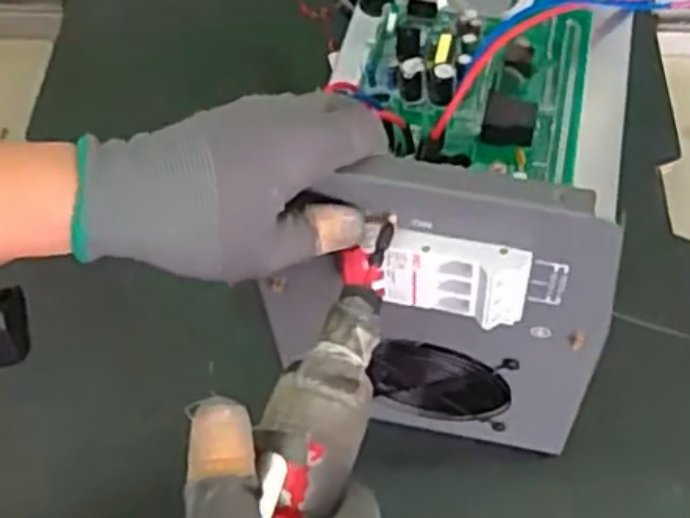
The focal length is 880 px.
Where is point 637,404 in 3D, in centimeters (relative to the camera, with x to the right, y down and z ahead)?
(22.8, 11.3, 68.2)

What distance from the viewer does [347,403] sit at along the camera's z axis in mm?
366

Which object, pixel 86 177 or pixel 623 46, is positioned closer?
pixel 86 177

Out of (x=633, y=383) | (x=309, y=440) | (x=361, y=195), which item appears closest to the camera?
(x=309, y=440)

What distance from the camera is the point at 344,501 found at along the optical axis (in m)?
0.37

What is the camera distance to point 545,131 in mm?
570

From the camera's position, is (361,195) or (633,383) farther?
(633,383)

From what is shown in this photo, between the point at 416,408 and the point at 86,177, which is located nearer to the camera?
the point at 86,177

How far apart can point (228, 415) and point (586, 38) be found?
402 mm

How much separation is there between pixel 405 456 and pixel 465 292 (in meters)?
0.26

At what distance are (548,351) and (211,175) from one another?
0.23 meters

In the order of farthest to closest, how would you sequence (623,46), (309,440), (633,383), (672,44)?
(672,44)
(633,383)
(623,46)
(309,440)

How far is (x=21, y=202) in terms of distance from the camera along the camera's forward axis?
0.37 meters

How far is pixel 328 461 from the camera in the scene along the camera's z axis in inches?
14.06

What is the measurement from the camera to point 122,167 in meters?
0.39

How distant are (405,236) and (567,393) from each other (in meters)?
0.19

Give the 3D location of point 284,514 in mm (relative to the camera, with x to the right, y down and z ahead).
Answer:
(-22, 96, 348)

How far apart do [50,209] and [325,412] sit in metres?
0.14

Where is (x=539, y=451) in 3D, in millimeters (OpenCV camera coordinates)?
(141, 138, 642)

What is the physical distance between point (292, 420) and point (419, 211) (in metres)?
0.12

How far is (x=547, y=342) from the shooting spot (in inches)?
19.41

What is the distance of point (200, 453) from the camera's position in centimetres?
34.1

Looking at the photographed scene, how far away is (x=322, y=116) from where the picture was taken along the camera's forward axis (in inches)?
15.67
